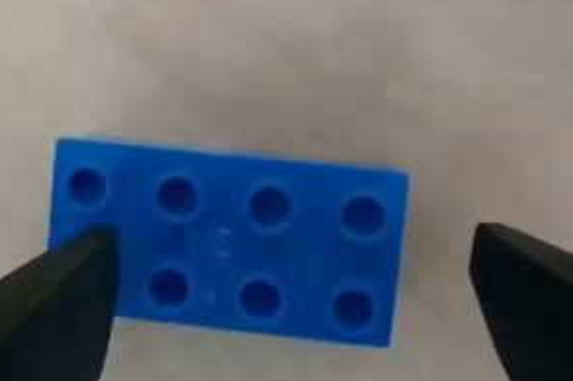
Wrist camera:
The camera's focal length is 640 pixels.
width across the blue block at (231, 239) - 3.2 cm
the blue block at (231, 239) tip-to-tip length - 6.4 cm
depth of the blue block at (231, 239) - 11.5 cm
